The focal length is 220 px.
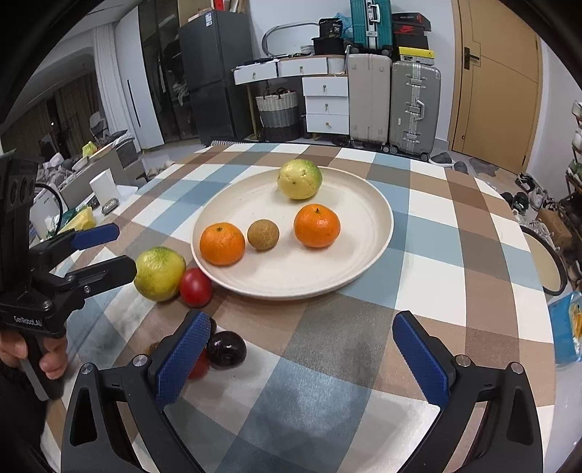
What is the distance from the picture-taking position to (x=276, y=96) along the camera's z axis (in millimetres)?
1651

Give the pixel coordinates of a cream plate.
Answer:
[361,267]

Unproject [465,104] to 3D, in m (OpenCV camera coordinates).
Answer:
(1.598, -1.433, 1.365)

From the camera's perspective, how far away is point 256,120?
6.613ft

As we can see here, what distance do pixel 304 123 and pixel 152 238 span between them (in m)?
2.055

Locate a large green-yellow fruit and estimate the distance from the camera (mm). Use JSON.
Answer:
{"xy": [159, 268], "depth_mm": 166}

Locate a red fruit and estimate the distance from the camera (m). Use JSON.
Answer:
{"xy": [195, 286], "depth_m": 0.175}

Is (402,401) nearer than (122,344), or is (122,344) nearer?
(402,401)

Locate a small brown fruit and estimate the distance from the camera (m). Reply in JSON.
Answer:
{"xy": [263, 235], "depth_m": 0.213}

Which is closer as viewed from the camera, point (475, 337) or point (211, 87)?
point (475, 337)

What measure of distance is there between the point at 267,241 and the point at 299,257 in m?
0.034

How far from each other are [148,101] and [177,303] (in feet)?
11.700

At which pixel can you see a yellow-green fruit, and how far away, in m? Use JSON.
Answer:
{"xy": [299, 179], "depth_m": 0.255}

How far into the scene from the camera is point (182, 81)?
1.808 metres

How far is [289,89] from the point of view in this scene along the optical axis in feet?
5.579

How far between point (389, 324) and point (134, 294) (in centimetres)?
26.7

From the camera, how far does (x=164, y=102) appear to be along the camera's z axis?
2082mm

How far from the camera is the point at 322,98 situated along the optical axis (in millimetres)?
1540

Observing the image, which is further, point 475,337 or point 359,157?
point 359,157

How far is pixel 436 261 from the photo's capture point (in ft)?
0.668

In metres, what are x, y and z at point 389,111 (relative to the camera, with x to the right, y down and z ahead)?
(0.695, -1.105, 1.410)

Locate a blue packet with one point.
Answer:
(567, 331)

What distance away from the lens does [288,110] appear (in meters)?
1.774
